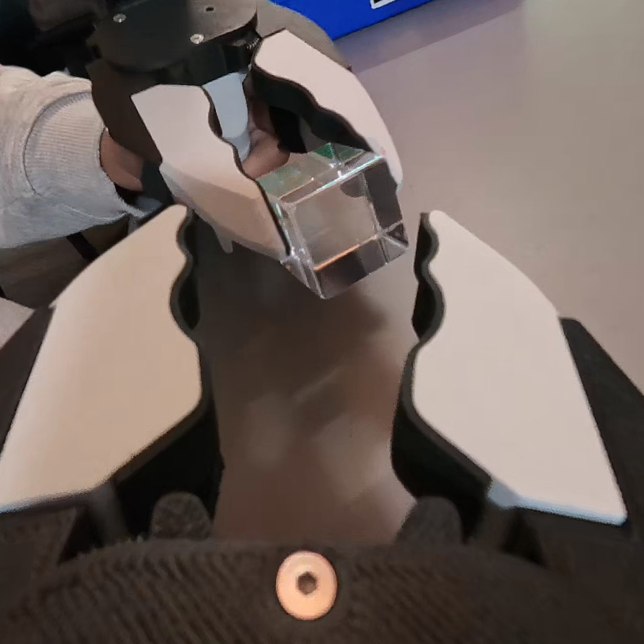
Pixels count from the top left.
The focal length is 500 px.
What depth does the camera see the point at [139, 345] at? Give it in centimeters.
~8.5 centimeters.
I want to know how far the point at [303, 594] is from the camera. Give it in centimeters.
~5.9 centimeters.
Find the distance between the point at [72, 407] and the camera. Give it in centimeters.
~7.5 centimeters.
